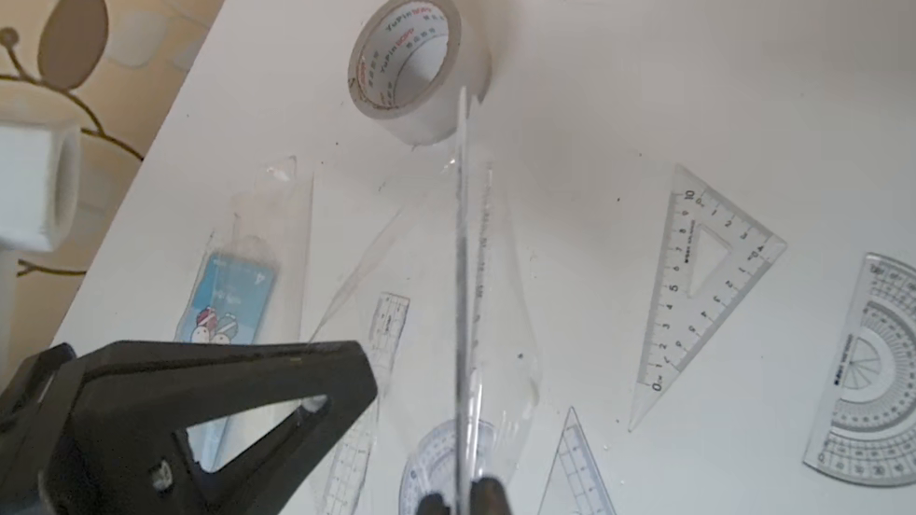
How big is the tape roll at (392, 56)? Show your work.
Actual size ≈ 9.0 cm
Opposite edges: (378, 121), (460, 11)
Size in pixels = √((460 − 378)² + (121 − 11)²) = 137 px
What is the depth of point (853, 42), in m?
0.34
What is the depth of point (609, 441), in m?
0.34
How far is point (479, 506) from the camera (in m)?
0.09
